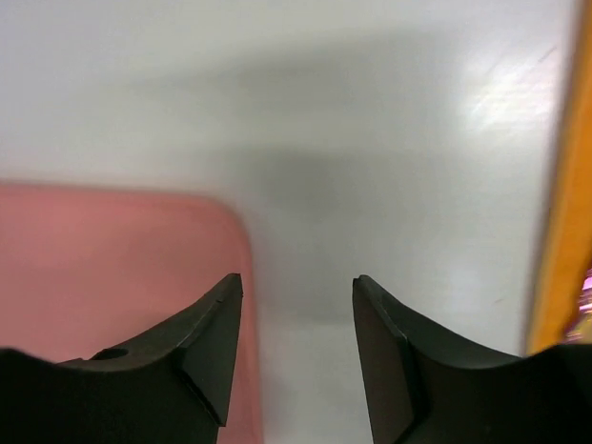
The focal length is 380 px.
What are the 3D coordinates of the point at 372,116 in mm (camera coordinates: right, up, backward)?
(35, 49, -173)

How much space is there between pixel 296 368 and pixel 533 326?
0.434 feet

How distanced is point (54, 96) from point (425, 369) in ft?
0.81

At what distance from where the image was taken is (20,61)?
22.0 centimetres

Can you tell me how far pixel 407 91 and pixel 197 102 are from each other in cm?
10.5

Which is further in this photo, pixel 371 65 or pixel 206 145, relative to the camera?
pixel 206 145

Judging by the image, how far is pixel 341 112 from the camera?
0.18m

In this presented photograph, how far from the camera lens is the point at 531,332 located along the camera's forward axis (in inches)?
7.00

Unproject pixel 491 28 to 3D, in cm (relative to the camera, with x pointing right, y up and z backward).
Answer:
(7.9, 7.8, -14.9)

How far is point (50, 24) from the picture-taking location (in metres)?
0.21

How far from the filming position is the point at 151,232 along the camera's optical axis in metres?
0.23

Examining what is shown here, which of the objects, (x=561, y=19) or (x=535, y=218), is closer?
(x=561, y=19)

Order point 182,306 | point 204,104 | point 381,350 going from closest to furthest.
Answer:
1. point 381,350
2. point 204,104
3. point 182,306

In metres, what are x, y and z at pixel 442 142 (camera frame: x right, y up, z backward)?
(0.066, 0.036, -0.167)

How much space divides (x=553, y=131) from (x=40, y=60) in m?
0.27

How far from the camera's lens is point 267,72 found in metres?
0.18

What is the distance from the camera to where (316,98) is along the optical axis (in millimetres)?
178

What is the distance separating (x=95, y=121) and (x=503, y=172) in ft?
0.71

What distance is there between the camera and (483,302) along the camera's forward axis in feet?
0.60

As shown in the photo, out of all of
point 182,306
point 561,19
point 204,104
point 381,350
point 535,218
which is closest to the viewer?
point 381,350

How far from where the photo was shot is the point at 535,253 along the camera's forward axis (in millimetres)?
169

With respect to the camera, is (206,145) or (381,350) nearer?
(381,350)

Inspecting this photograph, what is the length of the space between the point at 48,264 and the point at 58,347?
2.81 inches
